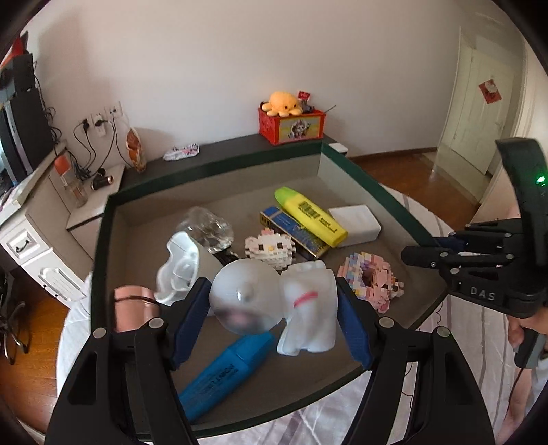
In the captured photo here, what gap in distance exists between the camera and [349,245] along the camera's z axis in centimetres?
20.7

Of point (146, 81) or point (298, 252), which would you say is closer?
point (298, 252)

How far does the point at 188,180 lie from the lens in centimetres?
22.4

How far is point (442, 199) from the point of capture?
149.0 cm

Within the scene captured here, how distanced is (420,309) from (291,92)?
1.276m

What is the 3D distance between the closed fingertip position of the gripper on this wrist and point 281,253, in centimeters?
4.8

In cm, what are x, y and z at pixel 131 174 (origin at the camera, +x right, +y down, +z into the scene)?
(-71.0, -26.1, 89.5)

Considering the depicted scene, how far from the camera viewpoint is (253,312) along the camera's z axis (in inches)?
3.67

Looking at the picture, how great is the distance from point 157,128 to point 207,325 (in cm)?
108.9

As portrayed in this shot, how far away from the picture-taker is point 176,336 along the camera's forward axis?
0.065m

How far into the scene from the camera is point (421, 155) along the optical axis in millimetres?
2109

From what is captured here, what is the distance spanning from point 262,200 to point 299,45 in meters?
1.181

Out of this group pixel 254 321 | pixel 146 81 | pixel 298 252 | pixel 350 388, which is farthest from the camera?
pixel 146 81

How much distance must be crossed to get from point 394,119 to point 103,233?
2.182 m

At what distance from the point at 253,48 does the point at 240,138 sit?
0.534m

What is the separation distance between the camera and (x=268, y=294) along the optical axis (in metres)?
0.095

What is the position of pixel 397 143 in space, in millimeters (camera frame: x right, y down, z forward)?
(1356, -871, 1816)

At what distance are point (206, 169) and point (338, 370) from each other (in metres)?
0.236

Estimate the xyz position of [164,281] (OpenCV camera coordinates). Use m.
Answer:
(-0.078, 0.042, 0.139)

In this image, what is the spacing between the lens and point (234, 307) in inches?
3.66

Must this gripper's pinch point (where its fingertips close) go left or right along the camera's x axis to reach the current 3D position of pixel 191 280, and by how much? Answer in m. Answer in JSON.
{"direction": "left", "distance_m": 0.052}

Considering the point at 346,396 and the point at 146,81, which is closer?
the point at 346,396

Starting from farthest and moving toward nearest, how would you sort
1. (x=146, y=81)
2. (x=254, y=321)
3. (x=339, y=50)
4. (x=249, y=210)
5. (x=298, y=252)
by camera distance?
(x=339, y=50), (x=146, y=81), (x=249, y=210), (x=298, y=252), (x=254, y=321)

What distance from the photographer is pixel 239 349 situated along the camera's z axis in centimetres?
12.7

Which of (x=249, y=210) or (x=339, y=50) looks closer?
(x=249, y=210)

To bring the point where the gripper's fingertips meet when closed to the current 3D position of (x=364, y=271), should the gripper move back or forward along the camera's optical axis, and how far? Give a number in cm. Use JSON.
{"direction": "forward", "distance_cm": 3.4}

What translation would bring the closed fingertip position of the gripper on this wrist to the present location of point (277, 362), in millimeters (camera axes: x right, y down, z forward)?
(6, 67, 3)
